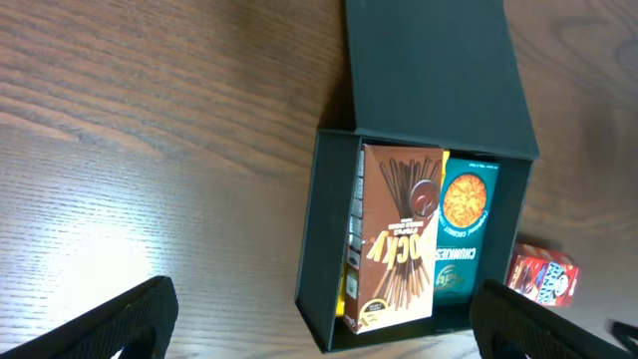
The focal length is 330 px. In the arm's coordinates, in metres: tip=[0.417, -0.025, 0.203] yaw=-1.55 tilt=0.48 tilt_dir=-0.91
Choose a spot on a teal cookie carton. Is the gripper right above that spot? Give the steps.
Teal cookie carton: pixel (471, 175)
Going straight down, the gripper lands at: (228, 178)
Offset right in the image ≈ 0.235 m
Offset up in the image ≈ -0.001 m
Image right, in the arm's axes = (cos(yaw), sin(yaw)) = (cos(-1.55), sin(-1.55)) = (0.021, -1.000)
Image up, in the arm's axes = (-sin(yaw), cos(yaw)) = (1.000, 0.021)
Move = offset right × image right + offset up × image up = 0.235 × (0.021, -1.000) + (-0.001) × (1.000, 0.021) = (0.004, -0.235) m
Target = tip + move = (0.417, -0.025) + (0.004, -0.235) = (0.421, -0.260) m
Length of the move = √(0.004² + (-0.235)²) = 0.235 m
Lined up (within 0.02 m)? 0.235 ≥ 0.02, so no
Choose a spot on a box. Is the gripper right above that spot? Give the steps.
Box: pixel (440, 99)
Going straight down, the gripper lands at: (228, 178)
Offset right in the image ≈ 0.169 m
Offset up in the image ≈ 0.071 m
Image right, in the arm's axes = (cos(yaw), sin(yaw)) = (cos(-1.55), sin(-1.55)) = (0.021, -1.000)
Image up, in the arm's axes = (-sin(yaw), cos(yaw)) = (1.000, 0.021)
Move = offset right × image right + offset up × image up = 0.169 × (0.021, -1.000) + 0.071 × (1.000, 0.021) = (0.075, -0.168) m
Target = tip + move = (0.417, -0.025) + (0.075, -0.168) = (0.492, -0.193) m
Length of the move = √(0.075² + (-0.168)²) = 0.184 m
Lined up (within 0.02 m)? 0.184 ≥ 0.02, so no
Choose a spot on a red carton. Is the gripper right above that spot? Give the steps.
Red carton: pixel (543, 272)
Going straight down, the gripper lands at: (228, 178)
Offset right in the image ≈ 0.384 m
Offset up in the image ≈ -0.138 m
Image right, in the arm's axes = (cos(yaw), sin(yaw)) = (cos(-1.55), sin(-1.55)) = (0.021, -1.000)
Image up, in the arm's axes = (-sin(yaw), cos(yaw)) = (1.000, 0.021)
Move = offset right × image right + offset up × image up = 0.384 × (0.021, -1.000) + (-0.138) × (1.000, 0.021) = (-0.130, -0.387) m
Target = tip + move = (0.417, -0.025) + (-0.130, -0.387) = (0.287, -0.412) m
Length of the move = √((-0.130)² + (-0.387)²) = 0.408 m
Lined up (within 0.02 m)? 0.408 ≥ 0.02, so no
